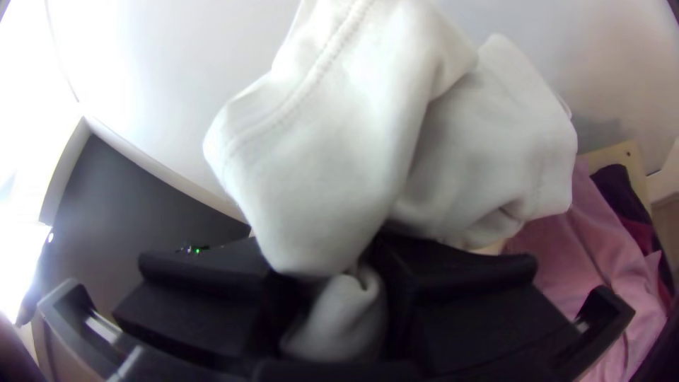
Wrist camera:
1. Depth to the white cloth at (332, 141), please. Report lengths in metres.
0.070 metres
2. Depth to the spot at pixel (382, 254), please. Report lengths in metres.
0.070 metres
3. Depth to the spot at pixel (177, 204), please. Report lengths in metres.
1.330 metres
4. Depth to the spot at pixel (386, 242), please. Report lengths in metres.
0.073 metres
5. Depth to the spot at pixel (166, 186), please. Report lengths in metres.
1.326 metres
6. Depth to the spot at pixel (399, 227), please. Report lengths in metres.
0.079 metres
